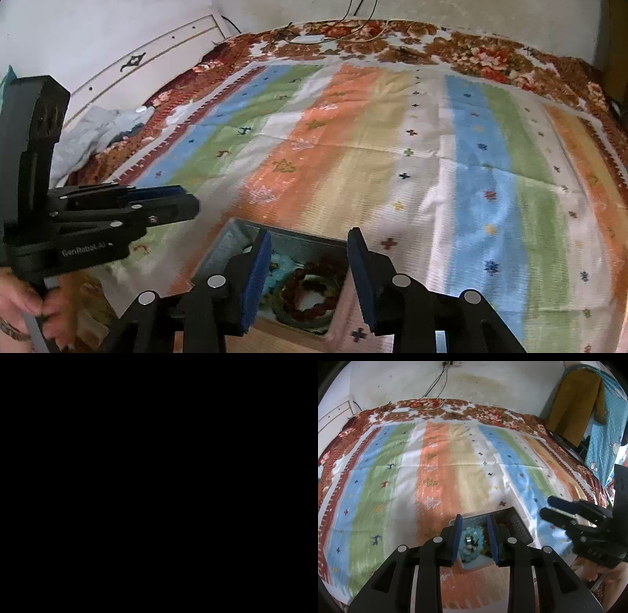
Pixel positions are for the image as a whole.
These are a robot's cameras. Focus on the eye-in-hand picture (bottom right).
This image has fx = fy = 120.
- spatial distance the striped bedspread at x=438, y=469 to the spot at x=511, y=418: 899mm.
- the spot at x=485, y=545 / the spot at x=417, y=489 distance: 215mm.
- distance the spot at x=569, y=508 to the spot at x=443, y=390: 1105mm.
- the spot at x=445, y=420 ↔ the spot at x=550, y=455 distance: 749mm.
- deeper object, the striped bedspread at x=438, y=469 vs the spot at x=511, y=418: The spot at x=511, y=418.
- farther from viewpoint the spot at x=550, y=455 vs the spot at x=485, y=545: The spot at x=550, y=455.
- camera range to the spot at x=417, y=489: 286mm.
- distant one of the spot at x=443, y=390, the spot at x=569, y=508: The spot at x=443, y=390.
